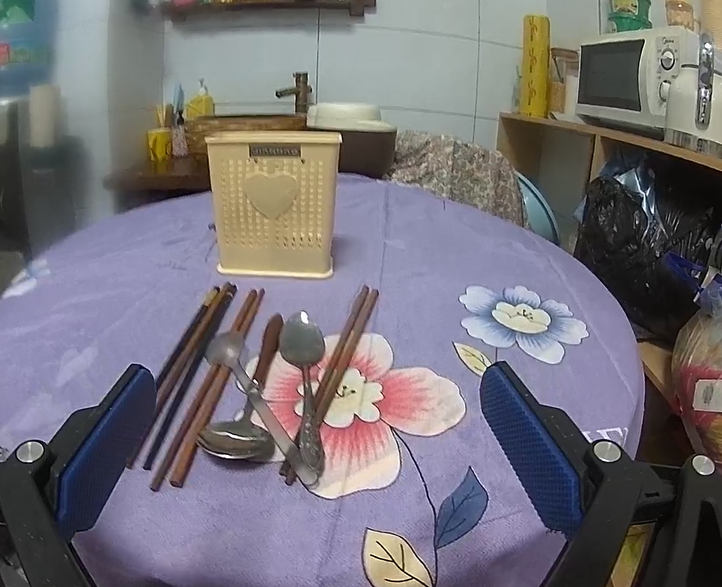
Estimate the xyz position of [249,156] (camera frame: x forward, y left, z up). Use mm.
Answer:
(379, 112, 137)

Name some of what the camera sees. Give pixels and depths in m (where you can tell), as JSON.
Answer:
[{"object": "brown spoon", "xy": [266, 352], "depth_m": 0.312}, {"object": "round purple-clothed table", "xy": [547, 396]}, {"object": "microwave", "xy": [630, 80], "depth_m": 0.725}, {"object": "cream utensil holder", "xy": [274, 212], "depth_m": 0.410}]

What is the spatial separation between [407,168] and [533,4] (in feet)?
3.14

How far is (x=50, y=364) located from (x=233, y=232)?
0.784 ft

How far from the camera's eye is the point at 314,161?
38.7cm

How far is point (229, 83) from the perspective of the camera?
4.116ft

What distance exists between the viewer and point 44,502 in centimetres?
4.9

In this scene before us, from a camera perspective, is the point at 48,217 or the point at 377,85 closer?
the point at 48,217

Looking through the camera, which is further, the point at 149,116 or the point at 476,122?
the point at 476,122

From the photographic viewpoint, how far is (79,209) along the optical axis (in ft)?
3.37

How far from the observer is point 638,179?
700 millimetres

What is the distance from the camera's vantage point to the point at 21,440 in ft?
0.61

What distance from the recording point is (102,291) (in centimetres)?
37.5

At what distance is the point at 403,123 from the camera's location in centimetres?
136.9

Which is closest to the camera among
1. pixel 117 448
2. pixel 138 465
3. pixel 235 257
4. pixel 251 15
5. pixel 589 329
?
pixel 117 448

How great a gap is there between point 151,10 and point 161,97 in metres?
0.37

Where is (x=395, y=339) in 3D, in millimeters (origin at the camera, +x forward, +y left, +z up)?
(356, -31, -40)

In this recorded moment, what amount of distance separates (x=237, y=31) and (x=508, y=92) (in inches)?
40.79
